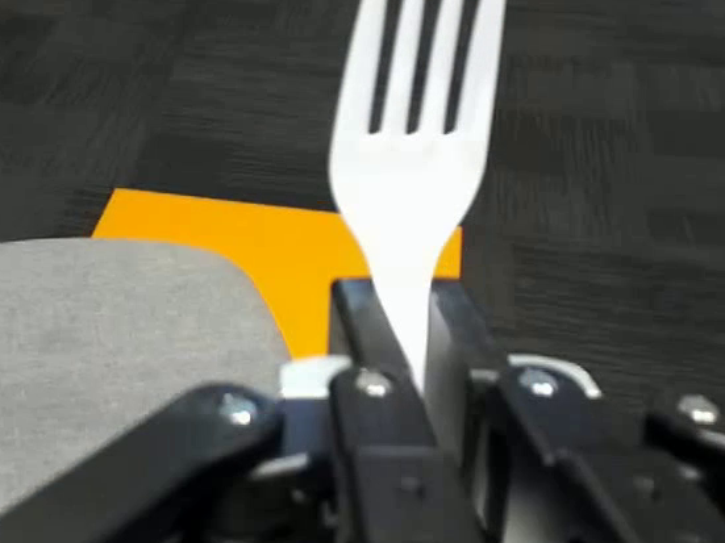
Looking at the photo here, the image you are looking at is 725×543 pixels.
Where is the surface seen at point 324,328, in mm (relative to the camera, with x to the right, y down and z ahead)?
(-56, 80, 1379)

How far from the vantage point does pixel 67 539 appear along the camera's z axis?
9.5 cm

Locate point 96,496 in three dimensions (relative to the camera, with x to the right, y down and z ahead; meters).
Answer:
(-0.029, 0.024, 0.102)

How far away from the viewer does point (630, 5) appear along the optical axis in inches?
84.67

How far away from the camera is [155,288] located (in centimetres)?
87.2

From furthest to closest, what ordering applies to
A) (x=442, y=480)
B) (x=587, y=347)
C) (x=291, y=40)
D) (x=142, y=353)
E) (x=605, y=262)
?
(x=291, y=40), (x=605, y=262), (x=587, y=347), (x=142, y=353), (x=442, y=480)

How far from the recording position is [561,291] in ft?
4.840

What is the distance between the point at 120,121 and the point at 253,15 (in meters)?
0.466

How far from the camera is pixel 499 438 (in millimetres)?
130

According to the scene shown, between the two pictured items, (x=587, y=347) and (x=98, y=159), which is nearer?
(x=587, y=347)

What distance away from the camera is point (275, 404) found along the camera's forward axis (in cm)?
12.4

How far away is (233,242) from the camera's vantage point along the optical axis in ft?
4.895

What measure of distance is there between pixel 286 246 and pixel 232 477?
4.553 feet

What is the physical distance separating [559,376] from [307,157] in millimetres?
1554

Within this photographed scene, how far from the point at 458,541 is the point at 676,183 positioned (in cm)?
168.7

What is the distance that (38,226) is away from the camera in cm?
148.4

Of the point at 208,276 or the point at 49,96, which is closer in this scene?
the point at 208,276

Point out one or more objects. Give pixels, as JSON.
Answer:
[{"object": "fork", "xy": [415, 158]}]
